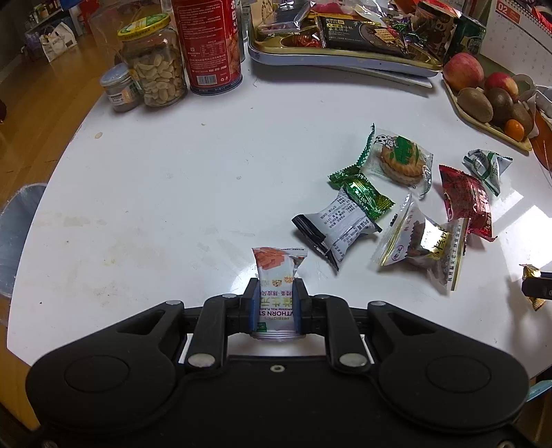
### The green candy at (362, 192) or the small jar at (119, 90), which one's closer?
Looks like the green candy.

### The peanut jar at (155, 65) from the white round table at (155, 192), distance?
Straight line: 15.5 centimetres.

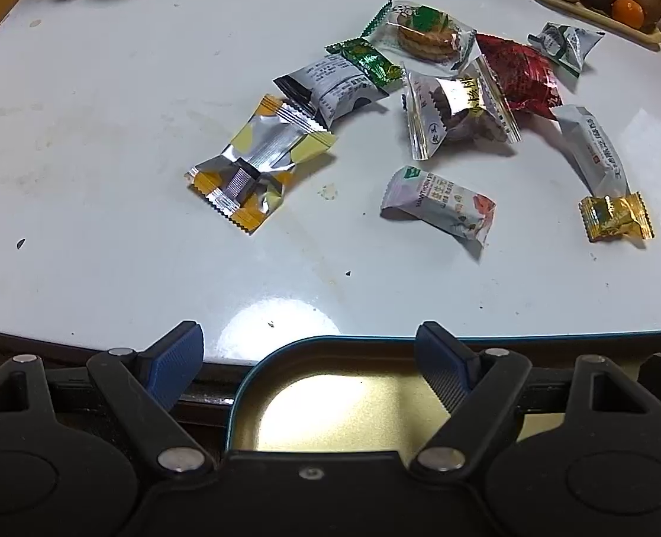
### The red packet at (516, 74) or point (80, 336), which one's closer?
Looks like point (80, 336).

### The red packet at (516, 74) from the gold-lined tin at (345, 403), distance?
Straight line: 23.4 centimetres.

